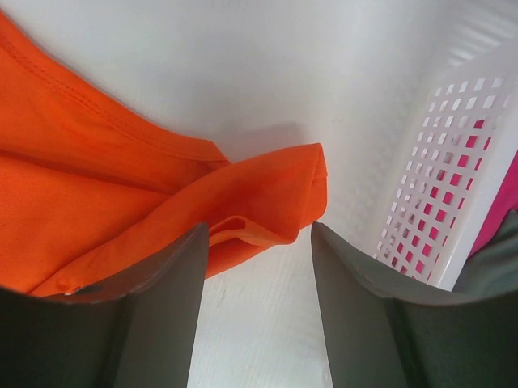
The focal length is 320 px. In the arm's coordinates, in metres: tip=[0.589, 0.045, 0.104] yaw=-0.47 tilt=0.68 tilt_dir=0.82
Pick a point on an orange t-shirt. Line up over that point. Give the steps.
Orange t-shirt: at (103, 186)
Going straight down, the gripper lands at: (245, 215)
Error right in the picture: about -0.083 m
Error up in the picture: about 0.014 m
Picture right, in the arm's axes = (cos(yaw), sin(yaw)) = (cos(-0.47), sin(-0.47)) = (0.892, -0.453)
Picture up, in the arm's axes = (-sin(yaw), cos(yaw)) = (0.453, 0.892)
Move = error right * picture right + error up * picture up = -0.083 * (0.892, -0.453) + 0.014 * (0.453, 0.892) = (-0.068, 0.050) m
Target = tip + move = (0.589, 0.045) + (-0.068, 0.050) = (0.521, 0.095) m
Distance to move = sqrt((-0.068)^2 + 0.050^2) = 0.084 m
Lined up already (within 0.02 m)? 0.084 >= 0.02, so no
